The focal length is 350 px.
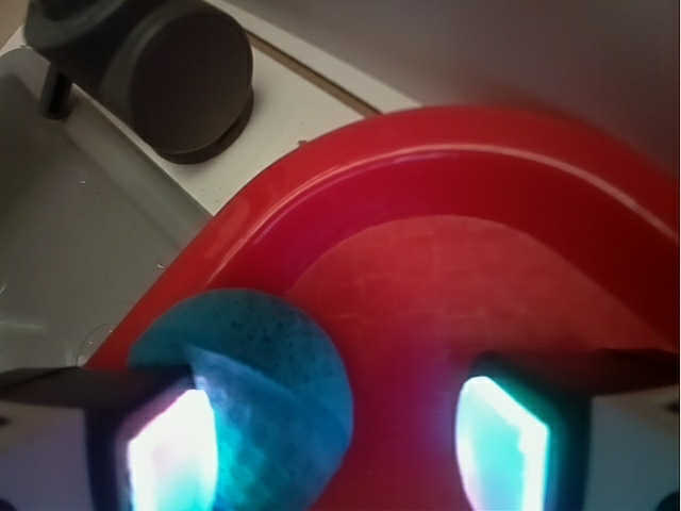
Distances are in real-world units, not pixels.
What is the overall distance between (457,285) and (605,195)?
0.03 metres

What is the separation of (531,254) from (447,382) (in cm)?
3.4

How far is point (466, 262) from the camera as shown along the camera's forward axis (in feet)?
0.26

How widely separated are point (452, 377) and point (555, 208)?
0.137ft

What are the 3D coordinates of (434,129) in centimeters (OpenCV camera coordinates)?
(2.3, -2.7, 7.1)

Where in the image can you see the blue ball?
(282, 367)

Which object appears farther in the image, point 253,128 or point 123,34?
point 253,128

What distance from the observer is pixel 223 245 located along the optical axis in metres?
0.07

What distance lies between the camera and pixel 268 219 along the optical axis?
0.07 metres

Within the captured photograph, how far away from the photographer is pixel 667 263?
0.06 m

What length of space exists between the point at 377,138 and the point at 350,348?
1.82 inches

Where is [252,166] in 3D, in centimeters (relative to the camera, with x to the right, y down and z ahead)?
(-2.0, -2.6, 9.7)

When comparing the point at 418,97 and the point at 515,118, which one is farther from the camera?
the point at 418,97

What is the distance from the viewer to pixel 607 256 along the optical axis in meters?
0.07

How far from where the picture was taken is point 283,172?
75 mm

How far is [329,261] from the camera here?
8.5 cm

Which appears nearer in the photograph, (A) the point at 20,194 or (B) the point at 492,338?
(B) the point at 492,338

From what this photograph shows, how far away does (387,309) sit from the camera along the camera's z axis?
80mm
